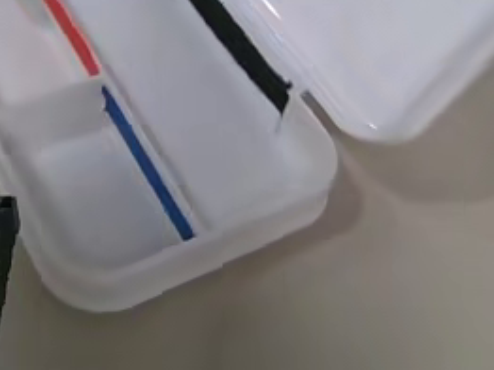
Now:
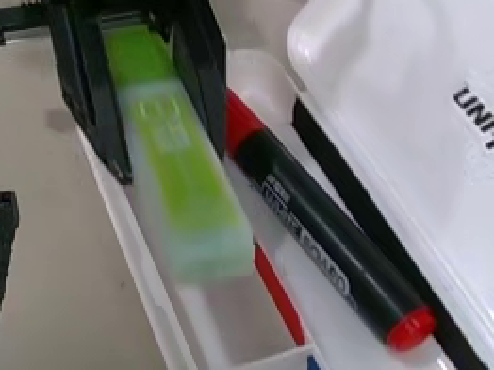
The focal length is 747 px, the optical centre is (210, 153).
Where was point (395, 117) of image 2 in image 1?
out of view
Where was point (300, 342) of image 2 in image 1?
[93, 73]
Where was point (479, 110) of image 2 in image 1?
out of view
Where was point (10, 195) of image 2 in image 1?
on the gripper
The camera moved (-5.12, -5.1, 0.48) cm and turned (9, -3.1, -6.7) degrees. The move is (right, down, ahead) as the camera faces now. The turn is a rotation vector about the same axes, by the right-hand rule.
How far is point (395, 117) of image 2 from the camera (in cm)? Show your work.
Same point in image 1: out of view, so can't triangulate
Estimated depth ≈ 27.9 cm
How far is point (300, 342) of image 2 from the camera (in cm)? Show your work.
Same point in image 1: (93, 73)
Lens distortion: small
With the camera's turn undone = (93, 73) rotated by (-9, 3.1, 6.7) degrees = (138, 180)
Disparity in x = 138 - 300 = -162 px
Pixels from centre = 138 - 210 = -72 px
Depth = (focal length * move right - pixels from centre * move ahead) / disparity = (747 * (-5.12) - (-72) * 0.48) / (-162) = (-3824.64 - (-34.56)) / (-162) = -3790.08 / (-162) = 23.4 cm
